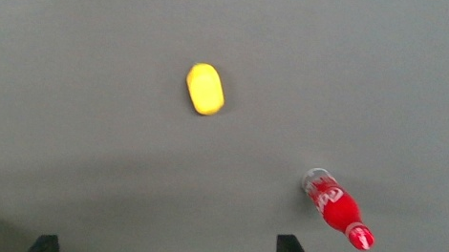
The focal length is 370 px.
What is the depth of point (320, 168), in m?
0.629
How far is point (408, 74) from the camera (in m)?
0.592
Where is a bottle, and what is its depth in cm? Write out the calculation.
Pixel: (338, 208)
Endpoints: (326, 221), (352, 196)
Size in pixels = √((352 - 326)² + (221 - 196)²) = 36 px
Actual size ≈ 5.2 cm
Distance = focal length × actual size / size in pixels = 370 × 5.2 / 36 = 53.4 cm
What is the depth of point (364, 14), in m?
0.571
